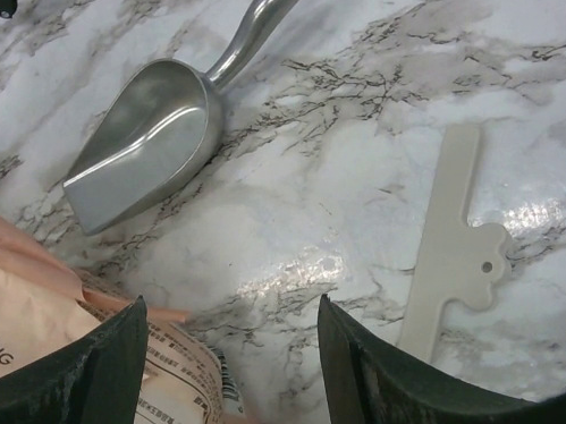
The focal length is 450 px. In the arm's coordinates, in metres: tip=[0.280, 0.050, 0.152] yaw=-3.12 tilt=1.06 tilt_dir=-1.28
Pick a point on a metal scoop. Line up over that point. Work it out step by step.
Metal scoop: pixel (160, 132)
Going straight down, the gripper lands at: (338, 310)
Offset right in the image ≈ -0.129 m
Offset up in the image ≈ 0.135 m
Image right, in the arm's axes = (cos(yaw), sin(yaw)) = (cos(-3.12), sin(-3.12)) = (-1.000, -0.022)
Image up, in the arm's axes = (-sin(yaw), cos(yaw)) = (0.022, -1.000)
Move = offset right × image right + offset up × image up = -0.129 × (-1.000, -0.022) + 0.135 × (0.022, -1.000) = (0.132, -0.132) m
Target = tip + move = (0.280, 0.050) + (0.132, -0.132) = (0.412, -0.082) m
Distance to move = √(0.132² + (-0.132)²) = 0.187 m
Lined up before the move (within 0.02 m)? 0.187 ≥ 0.02, so no
